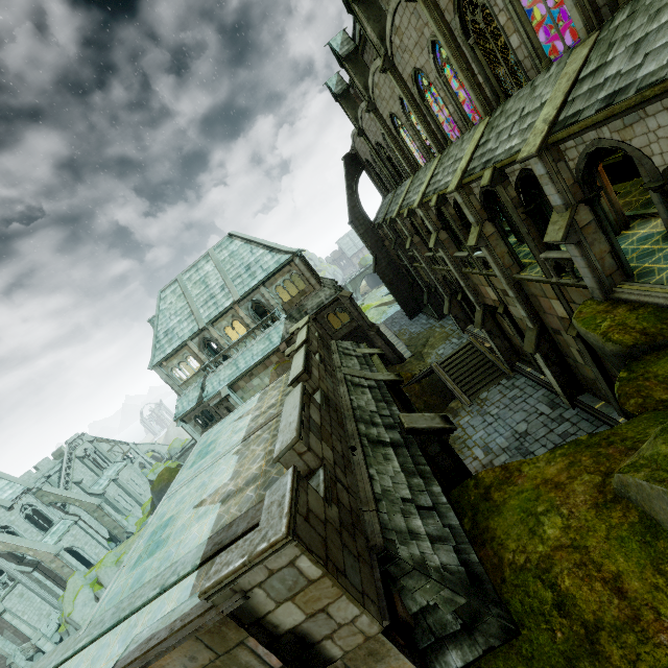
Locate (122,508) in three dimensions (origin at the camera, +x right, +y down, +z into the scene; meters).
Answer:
(-30.10, 24.90, 47.56)

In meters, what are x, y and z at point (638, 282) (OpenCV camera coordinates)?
(9.76, -1.66, 10.72)

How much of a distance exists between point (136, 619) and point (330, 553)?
744 cm

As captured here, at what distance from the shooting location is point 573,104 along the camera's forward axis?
30.9ft

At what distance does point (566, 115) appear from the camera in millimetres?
9547

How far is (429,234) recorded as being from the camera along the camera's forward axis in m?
25.3

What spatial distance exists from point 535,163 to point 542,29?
28.2m

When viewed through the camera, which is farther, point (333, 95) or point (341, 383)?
point (333, 95)

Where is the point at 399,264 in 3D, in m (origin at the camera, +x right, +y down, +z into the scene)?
(7.84, -8.34, 40.12)

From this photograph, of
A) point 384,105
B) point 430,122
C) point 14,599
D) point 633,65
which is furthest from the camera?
point 14,599

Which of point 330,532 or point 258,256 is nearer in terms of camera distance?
point 330,532

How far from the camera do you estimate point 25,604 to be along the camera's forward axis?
3397 centimetres

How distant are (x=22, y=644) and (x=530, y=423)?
51.8 metres

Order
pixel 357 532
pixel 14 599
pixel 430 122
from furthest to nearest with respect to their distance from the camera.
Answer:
1. pixel 14 599
2. pixel 430 122
3. pixel 357 532

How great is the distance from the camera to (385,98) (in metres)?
23.8

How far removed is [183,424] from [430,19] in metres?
35.9

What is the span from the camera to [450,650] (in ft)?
15.9

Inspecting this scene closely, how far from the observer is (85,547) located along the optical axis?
4069 cm

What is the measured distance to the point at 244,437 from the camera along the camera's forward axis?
13.9m

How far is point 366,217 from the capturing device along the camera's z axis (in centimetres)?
3875

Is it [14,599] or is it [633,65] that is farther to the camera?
[14,599]

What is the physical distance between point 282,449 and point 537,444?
1825 centimetres

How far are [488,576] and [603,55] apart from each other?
502 inches
